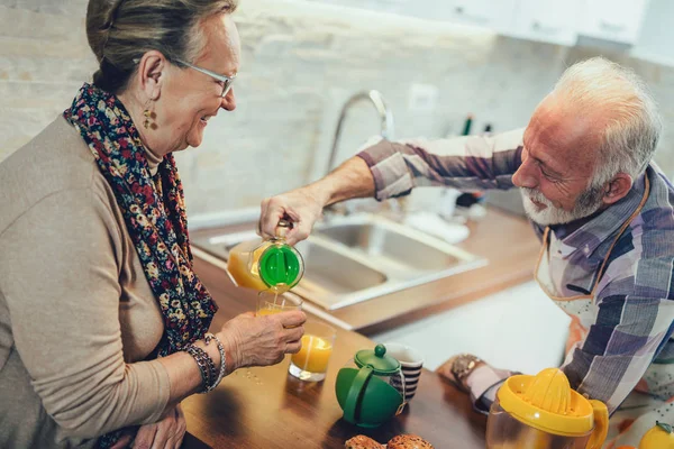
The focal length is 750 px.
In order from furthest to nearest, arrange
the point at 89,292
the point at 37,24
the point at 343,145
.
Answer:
the point at 343,145
the point at 37,24
the point at 89,292

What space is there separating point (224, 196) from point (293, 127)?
34 centimetres

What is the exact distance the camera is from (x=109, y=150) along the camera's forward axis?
44.4 inches

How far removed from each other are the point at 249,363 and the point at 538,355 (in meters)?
1.61

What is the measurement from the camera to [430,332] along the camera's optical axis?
2135 mm

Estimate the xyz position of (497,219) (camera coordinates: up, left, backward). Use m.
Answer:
(0.02, -0.69, -3.20)

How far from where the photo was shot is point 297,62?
2.35 m

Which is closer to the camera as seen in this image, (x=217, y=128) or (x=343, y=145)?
(x=217, y=128)

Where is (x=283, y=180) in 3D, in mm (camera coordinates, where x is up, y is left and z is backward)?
(148, 178, -2494)

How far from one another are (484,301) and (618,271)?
94cm

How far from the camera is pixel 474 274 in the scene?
8.08 feet

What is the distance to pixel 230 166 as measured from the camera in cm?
227

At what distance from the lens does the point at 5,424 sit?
1130mm

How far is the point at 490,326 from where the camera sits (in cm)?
238

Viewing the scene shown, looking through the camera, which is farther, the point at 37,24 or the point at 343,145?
the point at 343,145

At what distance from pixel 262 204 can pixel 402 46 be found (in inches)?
56.3

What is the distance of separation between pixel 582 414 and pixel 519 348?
1300 millimetres

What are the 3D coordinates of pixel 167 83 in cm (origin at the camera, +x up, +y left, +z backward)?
(22, 26, -115)

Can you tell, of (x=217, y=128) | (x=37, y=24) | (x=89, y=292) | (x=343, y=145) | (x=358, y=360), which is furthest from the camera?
(x=343, y=145)

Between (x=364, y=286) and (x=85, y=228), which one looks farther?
(x=364, y=286)

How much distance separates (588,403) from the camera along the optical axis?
129 centimetres

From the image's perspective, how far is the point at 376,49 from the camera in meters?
2.67

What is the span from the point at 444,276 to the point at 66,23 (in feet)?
4.37
